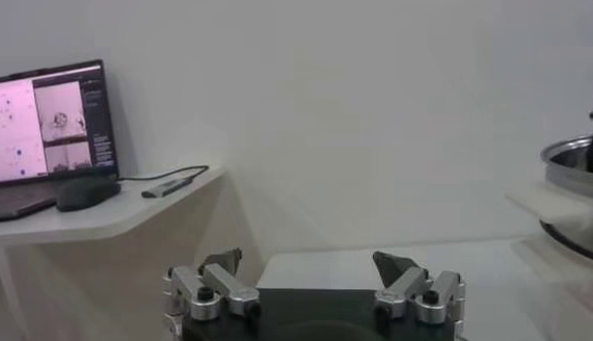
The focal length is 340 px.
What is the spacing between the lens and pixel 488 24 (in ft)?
1.954

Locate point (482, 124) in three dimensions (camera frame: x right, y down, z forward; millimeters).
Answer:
(341, -85, 625)

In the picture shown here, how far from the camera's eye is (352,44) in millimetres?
641

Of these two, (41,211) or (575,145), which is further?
(41,211)

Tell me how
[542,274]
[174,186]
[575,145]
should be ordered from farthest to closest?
[174,186] > [575,145] > [542,274]

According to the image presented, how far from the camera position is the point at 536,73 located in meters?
0.596

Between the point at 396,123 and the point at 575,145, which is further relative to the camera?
the point at 396,123

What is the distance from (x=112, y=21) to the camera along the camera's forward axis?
28.33 inches

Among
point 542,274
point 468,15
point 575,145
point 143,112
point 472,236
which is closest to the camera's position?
point 542,274

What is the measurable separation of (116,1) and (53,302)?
78.2 centimetres

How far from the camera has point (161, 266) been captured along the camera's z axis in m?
0.815

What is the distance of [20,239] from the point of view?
1.434 ft

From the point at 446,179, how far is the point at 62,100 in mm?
822

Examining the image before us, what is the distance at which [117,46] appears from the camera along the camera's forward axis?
728 mm

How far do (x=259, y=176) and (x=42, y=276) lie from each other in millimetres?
676

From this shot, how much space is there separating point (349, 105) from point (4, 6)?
31.49 inches

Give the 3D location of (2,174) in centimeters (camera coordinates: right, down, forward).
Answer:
(-68.1, 0.8, 78.1)

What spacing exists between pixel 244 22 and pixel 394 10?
28.3 centimetres

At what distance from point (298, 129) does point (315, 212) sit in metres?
0.175

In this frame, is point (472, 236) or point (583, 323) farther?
point (472, 236)

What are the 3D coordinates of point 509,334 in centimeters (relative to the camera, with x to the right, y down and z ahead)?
(26.1, 20.0, 41.3)

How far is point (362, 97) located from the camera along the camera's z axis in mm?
655

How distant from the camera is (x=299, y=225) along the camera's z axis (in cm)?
72.4
